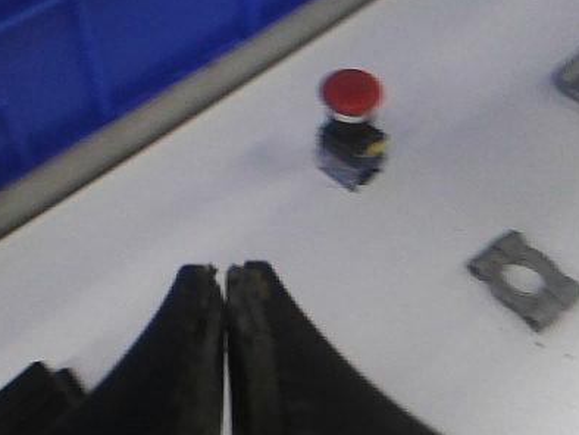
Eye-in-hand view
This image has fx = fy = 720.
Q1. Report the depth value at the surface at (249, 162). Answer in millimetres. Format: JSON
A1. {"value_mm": 511}

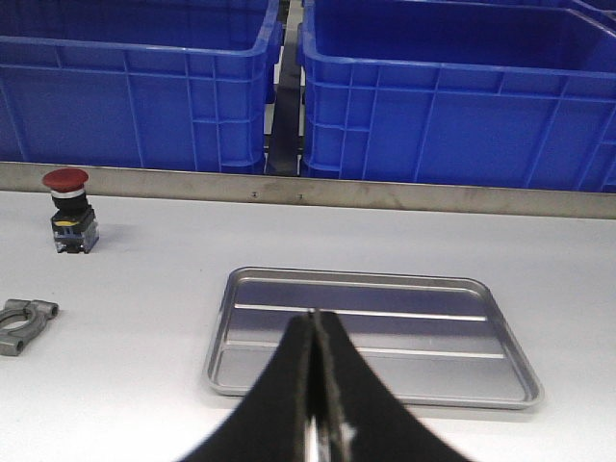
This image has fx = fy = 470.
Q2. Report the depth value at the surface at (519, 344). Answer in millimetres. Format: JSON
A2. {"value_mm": 389}

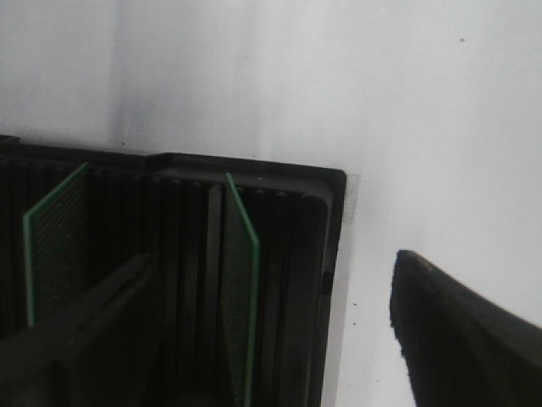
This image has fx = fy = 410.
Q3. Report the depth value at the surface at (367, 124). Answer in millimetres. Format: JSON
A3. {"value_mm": 203}

